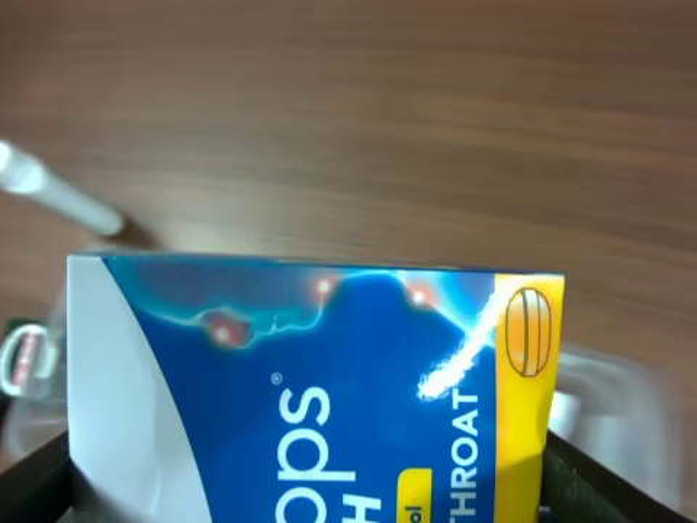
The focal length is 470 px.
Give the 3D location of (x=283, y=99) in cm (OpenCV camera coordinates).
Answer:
(-5.8, -14.4, 41.5)

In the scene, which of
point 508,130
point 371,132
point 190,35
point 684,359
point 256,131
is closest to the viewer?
point 684,359

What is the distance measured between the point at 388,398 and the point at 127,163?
43.0 centimetres

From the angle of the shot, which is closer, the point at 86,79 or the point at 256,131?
the point at 256,131

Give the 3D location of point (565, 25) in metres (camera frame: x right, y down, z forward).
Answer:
(0.170, -0.185, 0.376)

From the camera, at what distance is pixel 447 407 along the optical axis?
77mm

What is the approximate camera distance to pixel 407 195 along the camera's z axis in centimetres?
35.8

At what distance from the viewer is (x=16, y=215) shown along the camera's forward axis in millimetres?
440

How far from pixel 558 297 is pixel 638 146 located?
12.29 inches

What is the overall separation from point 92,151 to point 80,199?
120mm

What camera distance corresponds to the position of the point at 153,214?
40.4cm

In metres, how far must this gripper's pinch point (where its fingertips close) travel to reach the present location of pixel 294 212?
0.291

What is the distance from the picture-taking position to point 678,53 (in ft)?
1.144

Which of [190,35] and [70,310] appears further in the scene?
[190,35]

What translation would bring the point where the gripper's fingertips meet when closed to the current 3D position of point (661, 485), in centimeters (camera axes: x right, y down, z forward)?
(17.8, 8.9, 17.4)

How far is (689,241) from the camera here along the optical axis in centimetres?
30.6

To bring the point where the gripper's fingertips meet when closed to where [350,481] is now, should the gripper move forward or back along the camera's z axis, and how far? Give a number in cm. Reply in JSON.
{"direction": "back", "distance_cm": 2.0}

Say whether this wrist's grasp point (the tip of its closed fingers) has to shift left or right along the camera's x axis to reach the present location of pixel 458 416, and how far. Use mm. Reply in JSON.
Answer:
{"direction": "right", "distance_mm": 23}

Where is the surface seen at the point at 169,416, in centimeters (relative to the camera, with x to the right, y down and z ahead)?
(-2.8, 2.4, 7.2)

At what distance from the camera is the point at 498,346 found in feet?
0.259

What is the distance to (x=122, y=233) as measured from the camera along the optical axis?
40.4cm

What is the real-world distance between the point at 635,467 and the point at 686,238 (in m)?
0.144

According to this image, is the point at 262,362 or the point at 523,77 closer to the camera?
the point at 262,362

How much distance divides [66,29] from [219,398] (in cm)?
61.3

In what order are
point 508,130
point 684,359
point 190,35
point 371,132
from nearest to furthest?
point 684,359 → point 508,130 → point 371,132 → point 190,35

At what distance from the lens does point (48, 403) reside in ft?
1.193

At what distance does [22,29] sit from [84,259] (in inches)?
25.44
